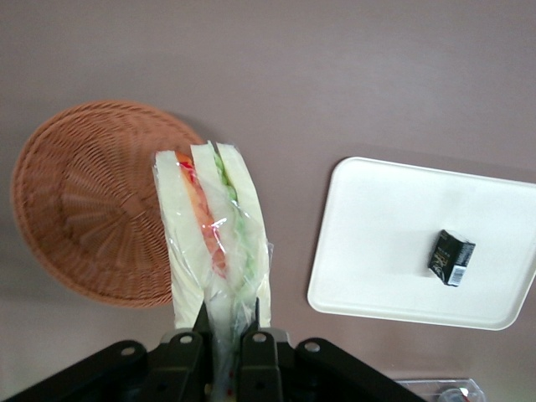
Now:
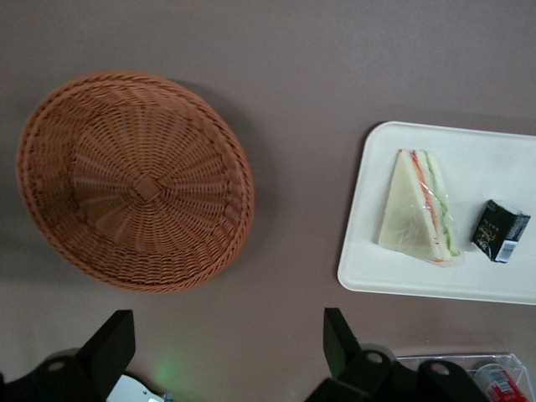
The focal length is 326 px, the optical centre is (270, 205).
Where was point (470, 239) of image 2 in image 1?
[427, 266]
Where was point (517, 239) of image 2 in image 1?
[465, 265]
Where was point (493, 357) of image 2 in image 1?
[454, 382]
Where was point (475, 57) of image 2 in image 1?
[424, 107]
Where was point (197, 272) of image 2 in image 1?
hidden
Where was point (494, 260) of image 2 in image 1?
[447, 283]
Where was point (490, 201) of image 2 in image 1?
[443, 231]
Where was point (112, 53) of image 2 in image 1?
[112, 85]
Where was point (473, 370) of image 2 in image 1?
[437, 394]
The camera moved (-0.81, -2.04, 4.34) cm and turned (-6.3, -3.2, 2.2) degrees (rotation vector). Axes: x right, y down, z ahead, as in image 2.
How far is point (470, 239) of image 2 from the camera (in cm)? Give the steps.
In image 1: (427, 266)
Lens distortion: small
Without the rotation = (427, 266) rotated by (6.3, 3.2, -2.2) degrees = (449, 224)
Parallax in x = 449 - 470 = -21 px
Pixels from centre = 449 - 270 = 179 px
Depth = (focal length * move right - pixels from centre * move ahead) / parallax = (326 * (-0.81) - 179 * 4.34) / (-21) = (-264.06 - 776.86) / (-21) = -1040.92 / (-21) = 49.6 cm
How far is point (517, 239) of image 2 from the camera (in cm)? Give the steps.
In image 1: (465, 265)
Lens distortion: small
Without the rotation = (465, 265) rotated by (6.3, 3.2, -2.2) degrees = (489, 222)
Parallax in x = 489 - 517 = -28 px
Pixels from centre = 489 - 270 = 219 px
Depth = (focal length * move right - pixels from centre * move ahead) / parallax = (326 * (-0.81) - 219 * 4.34) / (-28) = (-264.06 - 950.46) / (-28) = -1214.52 / (-28) = 43.4 cm
